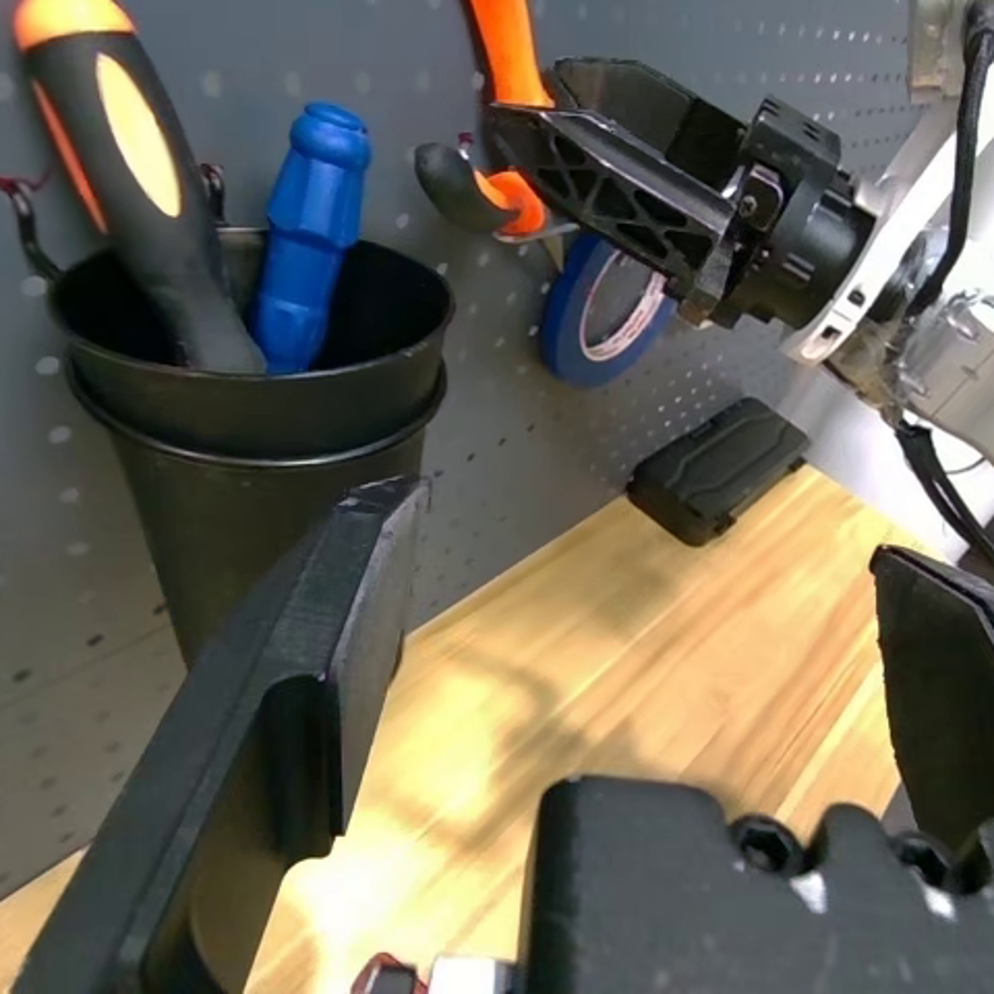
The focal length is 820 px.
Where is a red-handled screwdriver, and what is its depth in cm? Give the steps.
Location: (106, 108)
Endpoints: (87, 211), (195, 164)
Size in pixels = sqrt((195 - 87)^2 + (211 - 164)^2) = 118 px
Actual size: about 2.6 cm
Distance = focal length * actual size / size in pixels = 820 * 2.6 / 118 = 18.1 cm
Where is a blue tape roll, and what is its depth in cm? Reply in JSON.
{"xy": [585, 363], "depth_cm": 44.3}
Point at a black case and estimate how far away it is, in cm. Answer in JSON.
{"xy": [715, 471], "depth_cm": 67.5}
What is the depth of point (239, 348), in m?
0.200
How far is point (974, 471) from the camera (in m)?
1.053
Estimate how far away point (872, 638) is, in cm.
63.0
